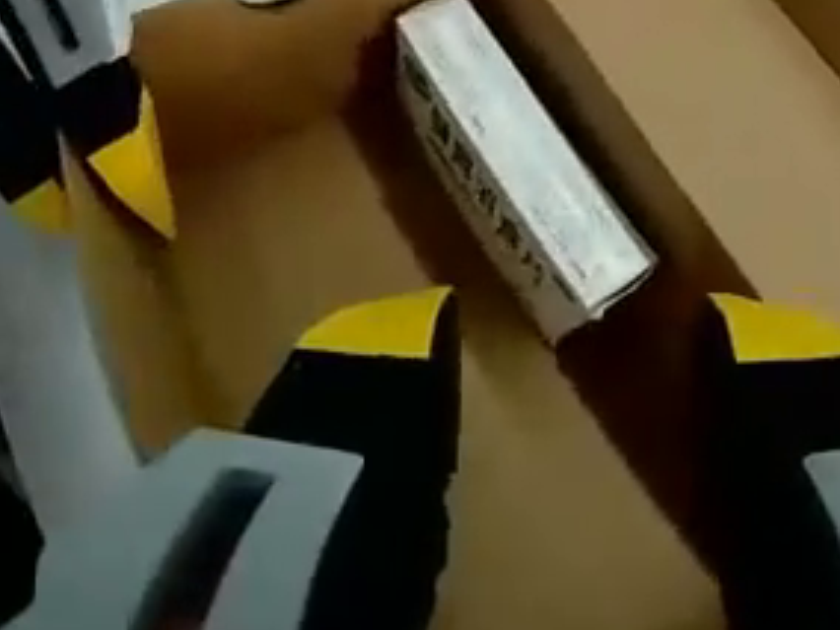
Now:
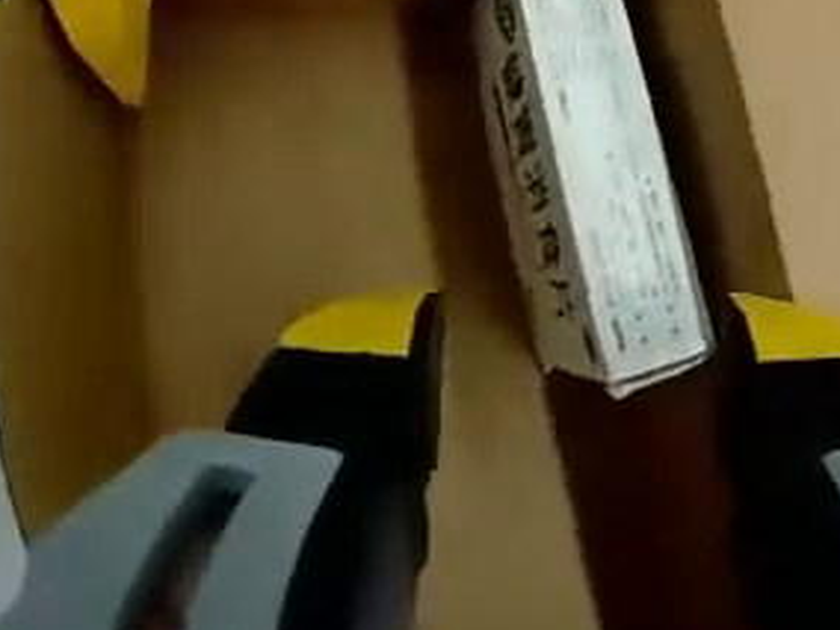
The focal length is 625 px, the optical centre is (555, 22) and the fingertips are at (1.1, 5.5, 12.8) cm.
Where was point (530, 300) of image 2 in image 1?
[518, 292]
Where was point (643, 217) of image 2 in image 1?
[566, 185]
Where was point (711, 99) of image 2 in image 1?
[590, 94]
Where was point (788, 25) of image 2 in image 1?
[627, 16]
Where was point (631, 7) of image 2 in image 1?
[506, 45]
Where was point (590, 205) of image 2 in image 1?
[524, 188]
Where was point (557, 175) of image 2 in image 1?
[494, 177]
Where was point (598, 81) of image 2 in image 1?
[500, 104]
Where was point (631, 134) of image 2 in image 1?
[538, 133]
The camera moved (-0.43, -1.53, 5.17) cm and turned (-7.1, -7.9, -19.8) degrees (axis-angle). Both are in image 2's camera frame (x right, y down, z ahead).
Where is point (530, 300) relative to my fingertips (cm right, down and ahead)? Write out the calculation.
Same point in image 1: (518, 292)
Lens distortion: large, but it mostly cancels out here
Corrected for the turn = (518, 292) rotated by (7.1, 7.9, 19.8) degrees = (530, 192)
Parallax in y = 192 - 300 = -108 px
Pixels from centre = 192 - 22 = 170 px
Depth = (focal length × move down - pixels from centre × move ahead) / parallax = (625 × (-1.53) - 170 × 5.17) / (-108) = (-956.25 - 878.9) / (-108) = -1835.15 / (-108) = 17.0 cm
Right of the camera ≈ -0.7 cm
Down from the camera ≈ 8.1 cm
From the fingertips = (right, down, depth) - fingertips = (-0.7, 8.1, 17.0) - (1.1, 5.5, 12.8) = (-1.8, 2.6, 4.2) cm
Between the fingers? no
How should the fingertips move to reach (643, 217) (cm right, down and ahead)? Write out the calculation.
Same point in image 1: (566, 185)
Lens distortion: small
Corrected for the turn = (566, 185) rotated by (7.1, 7.9, 19.8) degrees = (608, 115)
Parallax in y = 115 - 217 = -102 px
Pixels from centre = 115 - 22 = 93 px
Depth = (focal length × move down - pixels from centre × move ahead) / parallax = (625 × (-1.53) - 93 × 5.17) / (-102) = (-956.25 - 480.81) / (-102) = -1437.06 / (-102) = 14.1 cm
Right of the camera ≈ 2.1 cm
Down from the camera ≈ 4.6 cm
From the fingertips = (right, down, depth) - fingertips = (2.1, 4.6, 14.1) - (1.1, 5.5, 12.8) = (1.0, -0.9, 1.3) cm
Between the fingers? maybe
